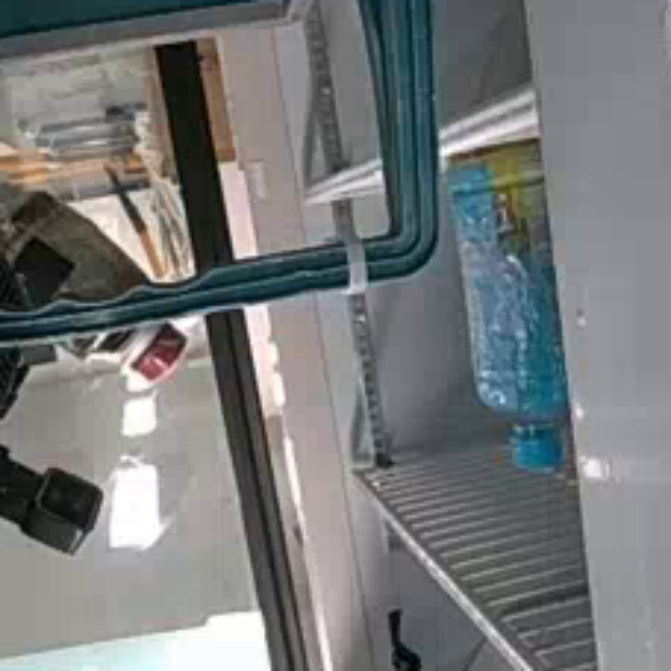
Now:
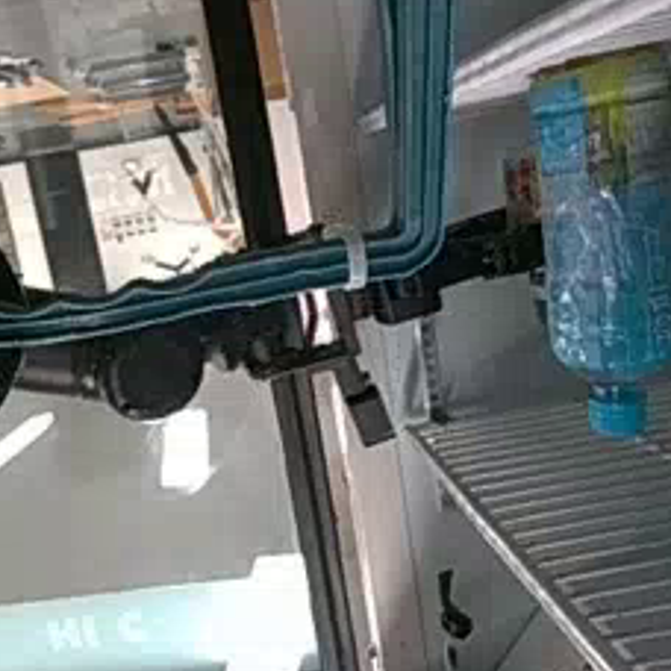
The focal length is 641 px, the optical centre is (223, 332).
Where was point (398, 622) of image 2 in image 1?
[351, 665]
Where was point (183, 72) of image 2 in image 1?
[133, 134]
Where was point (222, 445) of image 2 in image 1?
[176, 497]
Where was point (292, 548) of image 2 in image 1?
[247, 604]
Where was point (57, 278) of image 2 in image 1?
hidden
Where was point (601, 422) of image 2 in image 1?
[521, 457]
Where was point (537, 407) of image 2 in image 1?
[471, 448]
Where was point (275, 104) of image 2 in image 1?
[226, 165]
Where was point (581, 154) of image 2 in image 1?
[490, 226]
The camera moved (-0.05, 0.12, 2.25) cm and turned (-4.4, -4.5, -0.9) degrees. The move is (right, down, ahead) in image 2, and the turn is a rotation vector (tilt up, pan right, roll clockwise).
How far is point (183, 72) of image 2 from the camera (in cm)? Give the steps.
Same point in image 1: (133, 134)
Lens distortion: small
Without the rotation = (133, 134) rotated by (4.4, 4.5, 0.9) degrees = (186, 79)
Shift in y = 79 - 72 = 7 px, too small to triangulate
Estimated depth: about 63.9 cm
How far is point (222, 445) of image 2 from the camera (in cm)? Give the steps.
Same point in image 1: (176, 497)
Lens distortion: small
Without the rotation = (176, 497) rotated by (4.4, 4.5, 0.9) degrees = (225, 445)
Shift in x = 225 - 222 = 3 px, too small to triangulate
Estimated depth: about 69.6 cm
